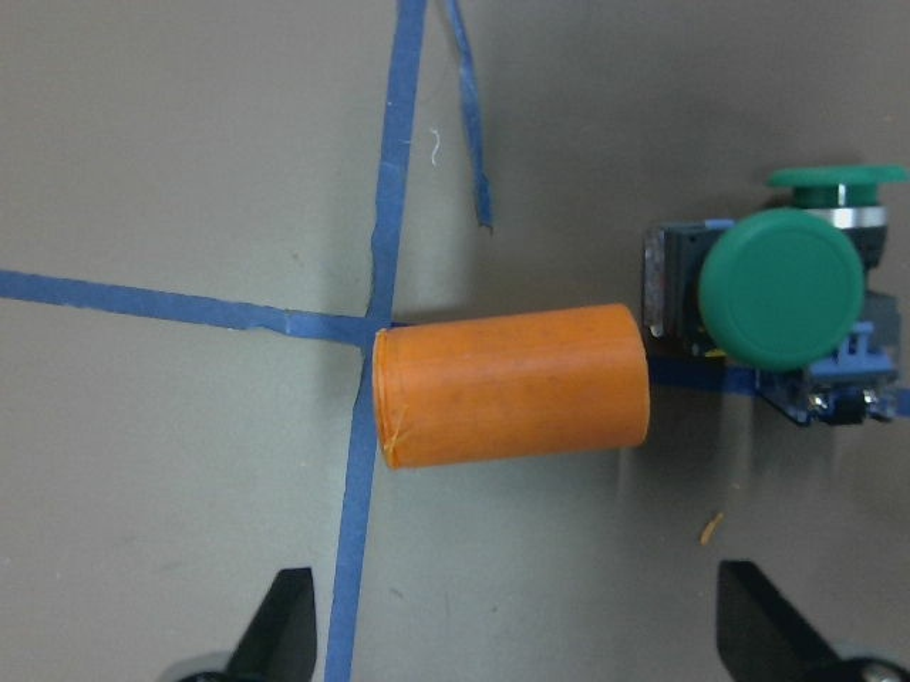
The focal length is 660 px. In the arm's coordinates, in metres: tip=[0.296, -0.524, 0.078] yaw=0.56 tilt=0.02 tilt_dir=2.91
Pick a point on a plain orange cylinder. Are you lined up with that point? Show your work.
Plain orange cylinder: at (512, 385)
Where the gripper would land: (497, 477)
Error right in the image ≈ 0.004 m
Error up in the image ≈ 0.041 m
Image right, in the arm's axes = (cos(yaw), sin(yaw)) = (cos(0.56), sin(0.56)) = (0.847, 0.531)
Image up, in the arm's axes = (-sin(yaw), cos(yaw)) = (-0.531, 0.847)
Move = error right × image right + error up × image up = 0.004 × (0.847, 0.531) + 0.041 × (-0.531, 0.847) = (-0.018, 0.037) m
Target = tip + move = (0.296, -0.524) + (-0.018, 0.037) = (0.278, -0.487) m
Length of the move = √((-0.018)² + 0.037²) = 0.041 m
Lined up (within 0.02 m)? 0.041 ≥ 0.02, so no
